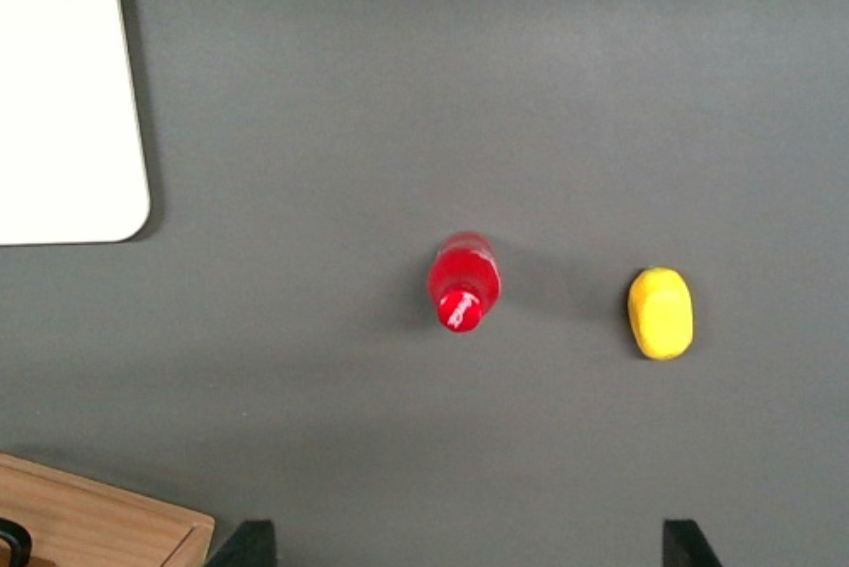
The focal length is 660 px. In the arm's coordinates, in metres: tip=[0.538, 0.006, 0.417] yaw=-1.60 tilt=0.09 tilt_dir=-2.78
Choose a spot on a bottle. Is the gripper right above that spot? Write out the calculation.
Bottle: pixel (463, 280)
Spot straight below the gripper: (473, 300)
Error right in the image ≈ -0.007 m
Error up in the image ≈ 0.010 m
Image right, in the arm's axes = (cos(yaw), sin(yaw)) = (cos(-1.60), sin(-1.60)) = (-0.029, -1.000)
Image up, in the arm's axes = (-sin(yaw), cos(yaw)) = (1.000, -0.029)
Move = error right × image right + error up × image up = -0.007 × (-0.029, -1.000) + 0.010 × (1.000, -0.029) = (0.010, 0.007) m
Goal = tip + move = (0.538, 0.006) + (0.010, 0.007) = (0.548, 0.013) m
Length of the move = √(0.010² + 0.007²) = 0.012 m
Lined up (within 0.02 m)? 0.012 < 0.02, so yes
